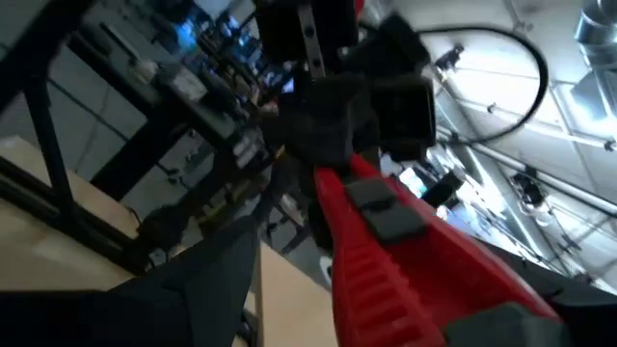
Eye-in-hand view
1. how far behind the surface at [193, 295], depth-wise, is the surface at [438, 235]?
[a] 1.2 centimetres
[b] 0.8 centimetres
[c] 1.9 centimetres
[d] 3.1 centimetres
d
2. how far behind the surface at [128, 233], depth-wise, is the surface at [79, 55]?
[a] 38.7 centimetres
[b] 17.6 centimetres
b
3. how far behind the surface at [375, 149], depth-wise, is the surface at [178, 190]?
[a] 262.7 centimetres
[b] 180.3 centimetres
a
4. Distance, the surface at [128, 233] to the surface at [193, 295]?
[a] 83.1 centimetres
[b] 45.4 centimetres
a
5. Work out how far the surface at [177, 44] is from the surface at [438, 235].
[a] 411.1 centimetres
[b] 722.1 centimetres
[c] 1268.2 centimetres
a
6. How far away from the viewer does the surface at [177, 44] sit?
[a] 357.8 centimetres
[b] 234.5 centimetres
[c] 153.7 centimetres
a
